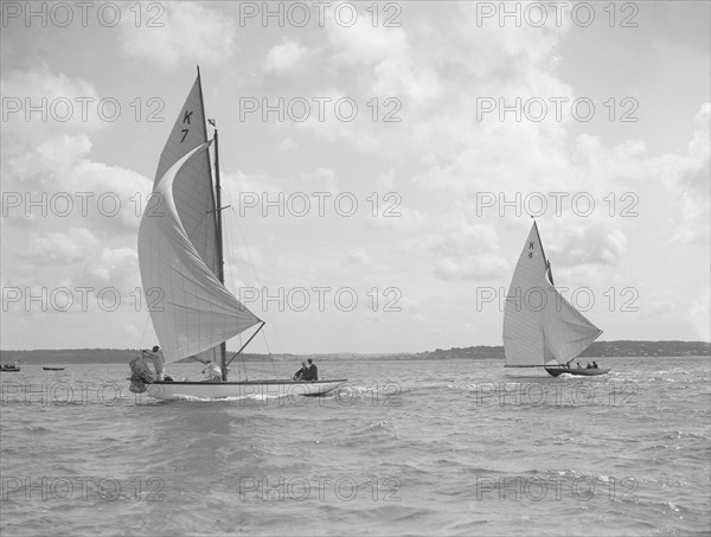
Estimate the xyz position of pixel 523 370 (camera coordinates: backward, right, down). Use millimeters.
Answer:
(-77438, 16772, 10194)

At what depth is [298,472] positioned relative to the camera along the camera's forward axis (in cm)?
1670

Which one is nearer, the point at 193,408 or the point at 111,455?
the point at 111,455

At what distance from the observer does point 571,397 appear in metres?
39.7

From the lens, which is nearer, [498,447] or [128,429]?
[498,447]

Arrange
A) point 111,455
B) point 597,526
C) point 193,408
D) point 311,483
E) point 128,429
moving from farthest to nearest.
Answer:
point 193,408, point 128,429, point 111,455, point 311,483, point 597,526

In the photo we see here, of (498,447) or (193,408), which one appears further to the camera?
(193,408)

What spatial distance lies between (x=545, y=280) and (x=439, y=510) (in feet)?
153

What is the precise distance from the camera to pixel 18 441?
872 inches

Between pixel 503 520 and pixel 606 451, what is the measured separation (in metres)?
8.29

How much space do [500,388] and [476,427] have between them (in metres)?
27.1

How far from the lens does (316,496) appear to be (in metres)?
14.1

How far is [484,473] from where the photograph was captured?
16391 mm

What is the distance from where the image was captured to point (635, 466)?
675 inches

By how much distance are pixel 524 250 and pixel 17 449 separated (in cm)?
4416

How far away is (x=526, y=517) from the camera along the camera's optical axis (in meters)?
12.5

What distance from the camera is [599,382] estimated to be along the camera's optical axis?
184ft

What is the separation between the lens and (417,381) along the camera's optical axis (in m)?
69.8

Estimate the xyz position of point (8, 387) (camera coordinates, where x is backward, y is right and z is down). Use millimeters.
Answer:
(-65125, -29157, 9968)

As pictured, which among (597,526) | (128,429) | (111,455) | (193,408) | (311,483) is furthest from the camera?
(193,408)

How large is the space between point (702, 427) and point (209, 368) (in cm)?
1858

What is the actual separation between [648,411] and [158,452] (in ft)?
62.8

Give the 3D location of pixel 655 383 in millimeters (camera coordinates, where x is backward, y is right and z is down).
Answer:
(-55875, 21680, 8296)
